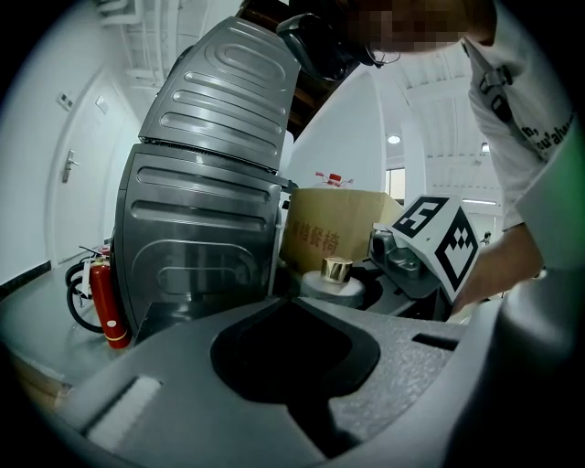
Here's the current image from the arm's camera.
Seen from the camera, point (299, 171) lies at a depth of 1.722m.
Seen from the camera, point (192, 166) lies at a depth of 0.315m.
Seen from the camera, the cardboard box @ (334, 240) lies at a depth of 0.547m.
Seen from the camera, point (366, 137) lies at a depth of 0.970m.
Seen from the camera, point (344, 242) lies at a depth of 0.509m.
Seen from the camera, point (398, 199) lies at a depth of 5.222m.
